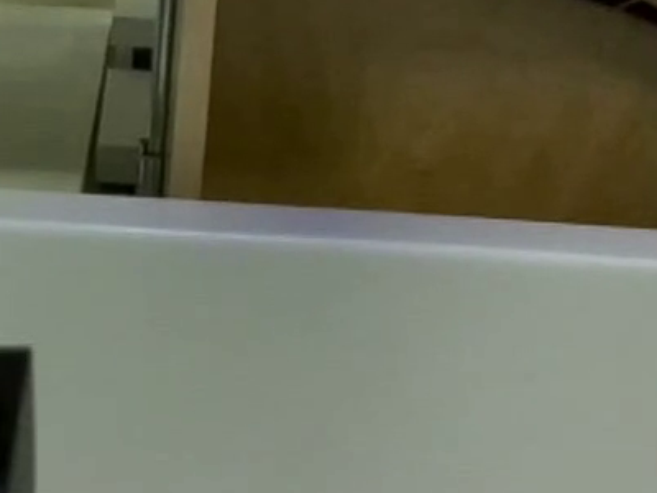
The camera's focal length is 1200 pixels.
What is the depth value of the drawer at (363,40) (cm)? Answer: 53.5 centimeters.
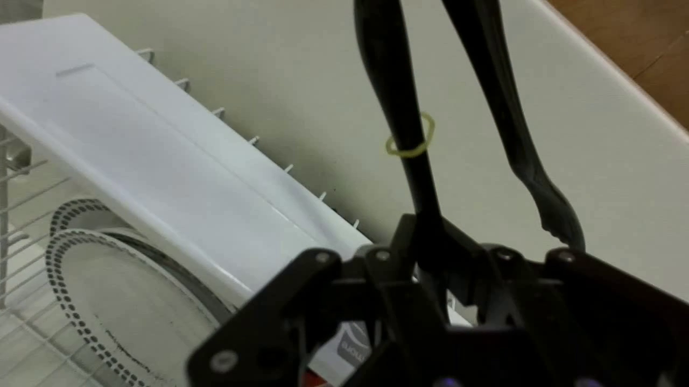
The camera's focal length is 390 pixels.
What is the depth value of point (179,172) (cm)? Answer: 24.2 centimeters.
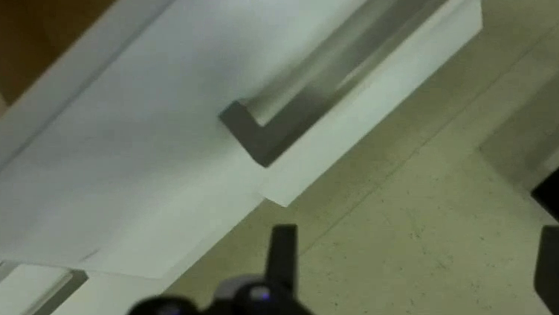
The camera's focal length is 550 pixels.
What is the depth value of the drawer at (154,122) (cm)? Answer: 24.0 centimeters.
